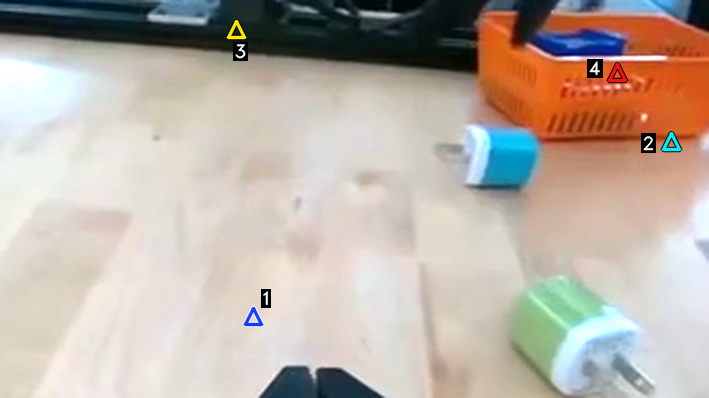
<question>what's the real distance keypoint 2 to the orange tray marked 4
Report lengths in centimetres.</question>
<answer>7.8 centimeters.</answer>
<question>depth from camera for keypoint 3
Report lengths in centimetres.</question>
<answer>58.0 centimeters.</answer>
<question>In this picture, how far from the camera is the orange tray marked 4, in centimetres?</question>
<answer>45.3 centimeters.</answer>
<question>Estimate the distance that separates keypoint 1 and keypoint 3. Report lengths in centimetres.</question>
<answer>36.1 centimeters.</answer>
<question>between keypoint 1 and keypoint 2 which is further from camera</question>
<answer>Keypoint 2.</answer>
